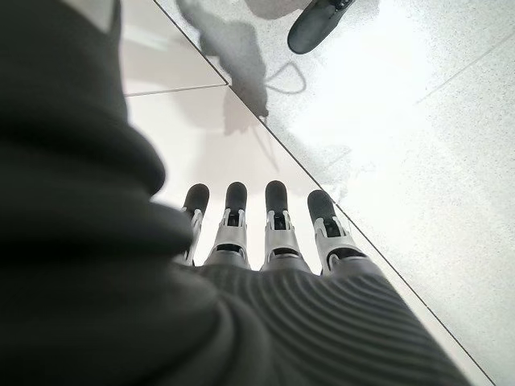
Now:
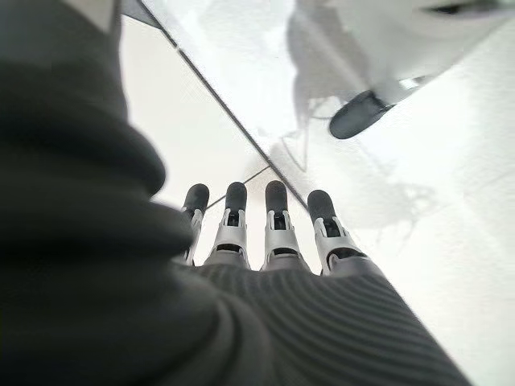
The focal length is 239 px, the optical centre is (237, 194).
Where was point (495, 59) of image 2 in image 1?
out of view
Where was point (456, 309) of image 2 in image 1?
[408, 216]
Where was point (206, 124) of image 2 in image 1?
[149, 30]
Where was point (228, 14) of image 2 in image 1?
out of view
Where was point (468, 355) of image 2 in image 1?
[421, 259]
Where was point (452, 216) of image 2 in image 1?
[405, 126]
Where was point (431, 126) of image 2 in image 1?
[386, 32]
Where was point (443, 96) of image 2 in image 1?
out of view
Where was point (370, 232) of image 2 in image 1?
[330, 152]
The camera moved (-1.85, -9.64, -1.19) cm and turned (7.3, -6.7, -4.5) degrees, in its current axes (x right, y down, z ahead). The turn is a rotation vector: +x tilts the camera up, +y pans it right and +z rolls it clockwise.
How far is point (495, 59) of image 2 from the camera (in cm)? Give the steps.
Match in image 1: out of view, so can't triangulate
Depth ~ 40.1 cm
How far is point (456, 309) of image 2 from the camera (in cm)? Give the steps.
Match in image 1: (408, 216)
Lens distortion: small
Corrected for the turn = (408, 216) rotated by (-7.3, 6.7, 4.5) degrees = (456, 267)
Parallax in y = 267 - 309 = -42 px
Pixels from centre = 267 - 194 = 73 px
Depth = (focal length * move down - pixels from centre * move ahead) / parallax = (239 * (-9.64) - 73 * (-1.19)) / (-42) = (-2303.96 - (-86.87)) / (-42) = -2217.09 / (-42) = 52.8 cm
